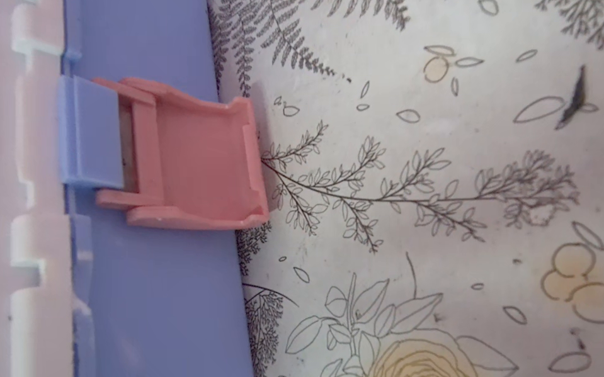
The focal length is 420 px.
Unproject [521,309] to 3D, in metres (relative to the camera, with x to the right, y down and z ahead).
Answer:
(0.055, 0.029, 0.103)

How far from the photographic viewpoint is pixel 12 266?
96 mm

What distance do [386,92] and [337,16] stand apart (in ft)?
0.122

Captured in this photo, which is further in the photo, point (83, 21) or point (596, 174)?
point (83, 21)

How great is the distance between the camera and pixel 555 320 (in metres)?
0.098

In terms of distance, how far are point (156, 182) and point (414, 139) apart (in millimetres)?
82

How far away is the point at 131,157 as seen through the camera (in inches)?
5.31

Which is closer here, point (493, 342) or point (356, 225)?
point (493, 342)

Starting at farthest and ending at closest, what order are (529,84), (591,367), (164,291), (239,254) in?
1. (239,254)
2. (164,291)
3. (529,84)
4. (591,367)

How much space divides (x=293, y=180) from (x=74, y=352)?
0.300 feet

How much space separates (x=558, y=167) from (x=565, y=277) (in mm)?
25

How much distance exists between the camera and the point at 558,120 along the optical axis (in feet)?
0.348

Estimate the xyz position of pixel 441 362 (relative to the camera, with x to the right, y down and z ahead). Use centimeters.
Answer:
(3.9, 4.6, 11.4)

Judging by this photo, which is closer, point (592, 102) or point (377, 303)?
point (592, 102)

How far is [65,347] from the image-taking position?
0.317 ft

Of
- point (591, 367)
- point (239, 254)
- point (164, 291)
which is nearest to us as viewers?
point (591, 367)

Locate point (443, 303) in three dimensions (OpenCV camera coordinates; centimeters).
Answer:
(4.0, 3.1, 11.7)

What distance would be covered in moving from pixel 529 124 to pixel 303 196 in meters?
0.076

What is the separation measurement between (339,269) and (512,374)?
5.9cm

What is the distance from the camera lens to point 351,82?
15.1 cm

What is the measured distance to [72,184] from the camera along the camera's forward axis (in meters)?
0.114

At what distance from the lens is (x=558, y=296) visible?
99 mm

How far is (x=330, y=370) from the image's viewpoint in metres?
0.138
